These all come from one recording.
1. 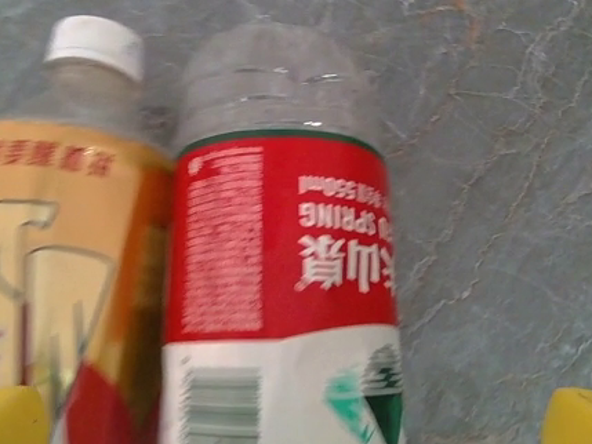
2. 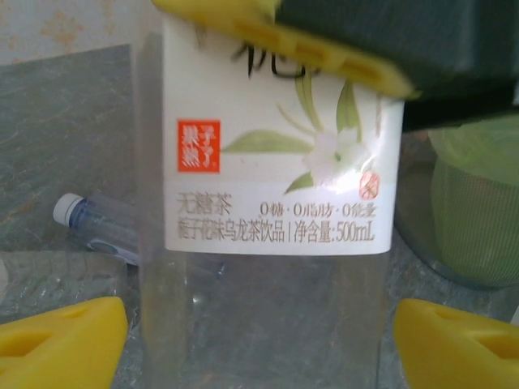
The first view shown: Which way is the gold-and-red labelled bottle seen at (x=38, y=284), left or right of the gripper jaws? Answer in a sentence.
With the gripper as reference, the gold-and-red labelled bottle seen at (x=38, y=284) sits to the left.
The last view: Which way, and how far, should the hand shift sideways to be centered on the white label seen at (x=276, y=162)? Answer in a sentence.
The arm's lateral step to align the jaws with the white label seen at (x=276, y=162) is 0.3 centimetres right.
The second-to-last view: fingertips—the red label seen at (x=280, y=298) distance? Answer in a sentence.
From the fingertips, the distance to the red label seen at (x=280, y=298) comes to 3.9 centimetres.
